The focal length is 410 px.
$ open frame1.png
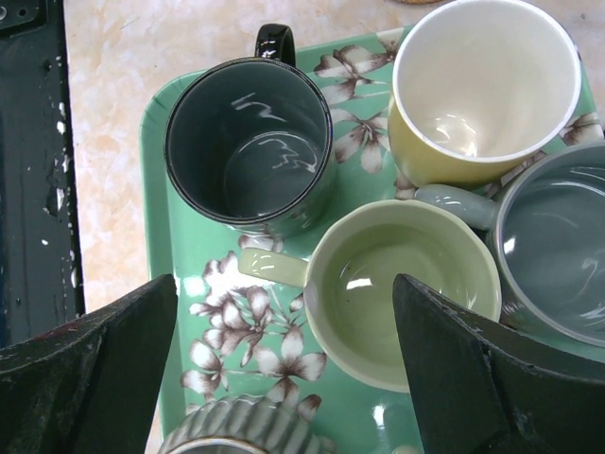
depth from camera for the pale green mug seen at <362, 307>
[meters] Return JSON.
{"estimate_m": 0.270}
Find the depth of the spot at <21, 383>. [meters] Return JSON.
{"estimate_m": 0.059}
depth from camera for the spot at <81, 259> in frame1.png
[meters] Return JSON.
{"estimate_m": 0.310}
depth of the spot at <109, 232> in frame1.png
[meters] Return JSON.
{"estimate_m": 0.311}
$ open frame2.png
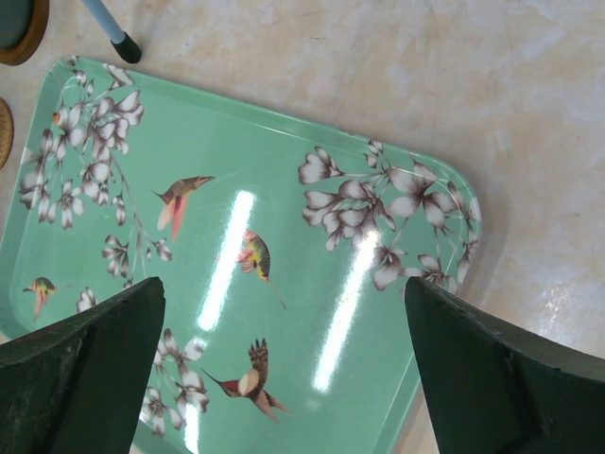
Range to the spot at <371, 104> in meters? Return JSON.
{"estimate_m": 0.294}
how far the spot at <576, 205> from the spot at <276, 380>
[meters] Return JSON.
{"estimate_m": 0.234}
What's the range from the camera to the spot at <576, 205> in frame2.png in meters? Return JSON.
{"estimate_m": 0.241}
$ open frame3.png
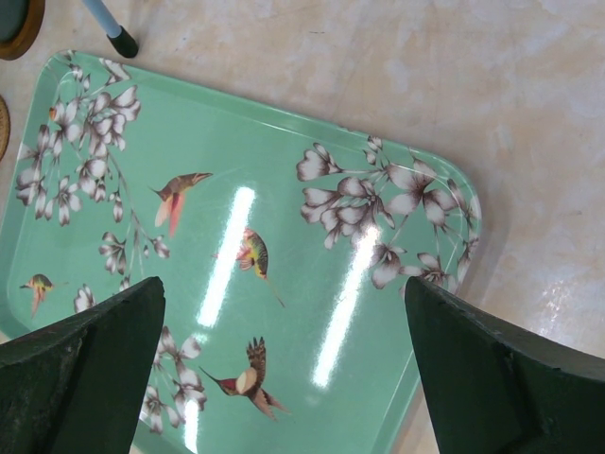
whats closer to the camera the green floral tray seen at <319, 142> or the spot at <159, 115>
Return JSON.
{"estimate": "green floral tray seen at <319, 142>"}
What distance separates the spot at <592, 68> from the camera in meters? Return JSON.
{"estimate_m": 0.237}
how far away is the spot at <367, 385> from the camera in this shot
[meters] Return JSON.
{"estimate_m": 0.280}
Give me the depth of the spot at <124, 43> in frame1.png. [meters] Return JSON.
{"estimate_m": 0.338}
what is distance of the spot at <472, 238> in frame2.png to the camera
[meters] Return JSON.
{"estimate_m": 0.246}
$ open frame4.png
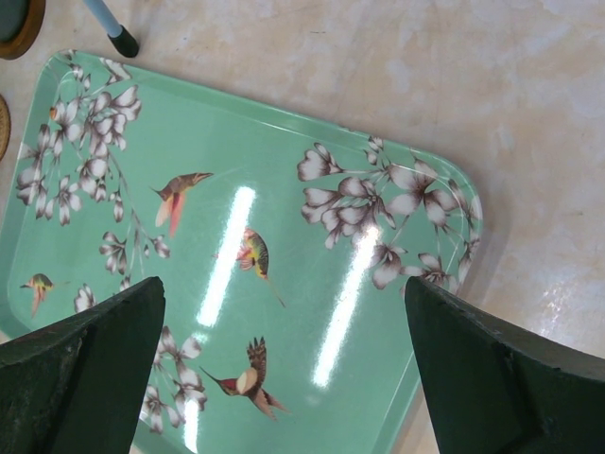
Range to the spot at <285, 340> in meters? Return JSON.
{"estimate_m": 0.307}
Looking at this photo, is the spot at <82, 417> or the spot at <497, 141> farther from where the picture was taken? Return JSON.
{"estimate": "spot at <497, 141>"}
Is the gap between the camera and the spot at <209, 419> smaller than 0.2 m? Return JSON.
{"estimate": false}
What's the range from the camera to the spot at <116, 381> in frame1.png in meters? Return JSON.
{"estimate_m": 0.093}
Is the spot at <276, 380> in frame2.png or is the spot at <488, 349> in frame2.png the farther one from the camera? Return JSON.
{"estimate": "spot at <276, 380> in frame2.png"}
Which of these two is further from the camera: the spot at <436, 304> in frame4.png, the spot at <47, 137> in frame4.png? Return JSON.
{"estimate": "spot at <47, 137> in frame4.png"}
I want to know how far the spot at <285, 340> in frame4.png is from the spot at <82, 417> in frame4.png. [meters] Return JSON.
{"estimate_m": 0.229}
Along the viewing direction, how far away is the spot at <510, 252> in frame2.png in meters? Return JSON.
{"estimate_m": 0.254}
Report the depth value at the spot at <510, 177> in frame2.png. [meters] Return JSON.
{"estimate_m": 0.256}
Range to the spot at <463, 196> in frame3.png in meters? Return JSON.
{"estimate_m": 0.252}
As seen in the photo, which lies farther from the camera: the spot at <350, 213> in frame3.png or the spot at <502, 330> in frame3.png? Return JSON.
{"estimate": "spot at <350, 213> in frame3.png"}
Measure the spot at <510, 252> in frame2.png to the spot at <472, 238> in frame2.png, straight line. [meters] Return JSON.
{"estimate_m": 0.030}
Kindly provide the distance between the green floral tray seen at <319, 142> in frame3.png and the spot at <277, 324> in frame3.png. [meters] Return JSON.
{"estimate_m": 0.140}
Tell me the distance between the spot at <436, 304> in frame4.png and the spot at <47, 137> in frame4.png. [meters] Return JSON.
{"estimate_m": 0.454}
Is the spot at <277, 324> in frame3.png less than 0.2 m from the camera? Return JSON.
{"estimate": false}
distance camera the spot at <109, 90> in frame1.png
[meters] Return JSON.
{"estimate_m": 0.332}
